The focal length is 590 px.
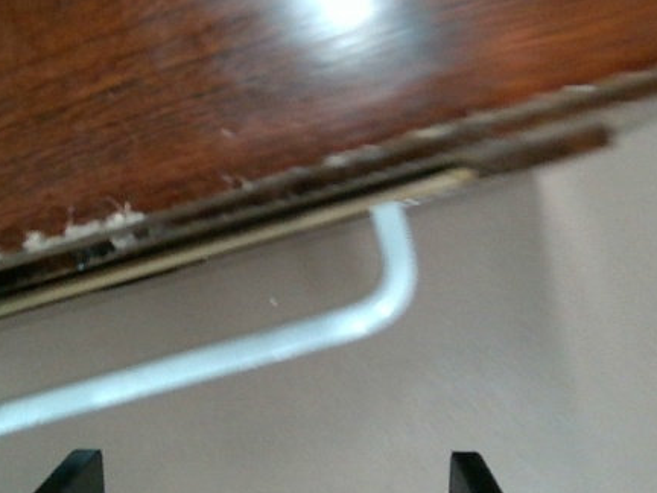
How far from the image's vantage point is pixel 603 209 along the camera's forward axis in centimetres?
30.4

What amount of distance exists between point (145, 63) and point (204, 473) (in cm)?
25.9

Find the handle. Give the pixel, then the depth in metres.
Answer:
(128, 382), 0.153 metres

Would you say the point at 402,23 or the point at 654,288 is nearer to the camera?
the point at 402,23

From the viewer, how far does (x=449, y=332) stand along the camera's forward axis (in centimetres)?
30.4

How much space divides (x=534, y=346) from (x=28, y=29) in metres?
0.272

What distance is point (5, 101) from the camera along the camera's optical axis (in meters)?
0.095

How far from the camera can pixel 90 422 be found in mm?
306

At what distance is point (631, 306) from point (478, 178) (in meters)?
0.155

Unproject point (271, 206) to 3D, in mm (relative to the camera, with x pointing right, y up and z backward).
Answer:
(-11, 8, -118)

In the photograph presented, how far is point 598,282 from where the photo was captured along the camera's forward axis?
30.3 centimetres

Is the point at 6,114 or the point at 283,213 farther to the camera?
the point at 283,213

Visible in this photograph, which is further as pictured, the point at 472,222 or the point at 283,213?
the point at 472,222

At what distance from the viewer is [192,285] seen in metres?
0.308

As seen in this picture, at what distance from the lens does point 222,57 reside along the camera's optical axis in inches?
3.72

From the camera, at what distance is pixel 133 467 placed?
11.98 inches

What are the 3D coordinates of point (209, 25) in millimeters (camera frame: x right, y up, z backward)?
(-19, 35, -95)

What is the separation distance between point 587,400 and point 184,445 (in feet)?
0.686
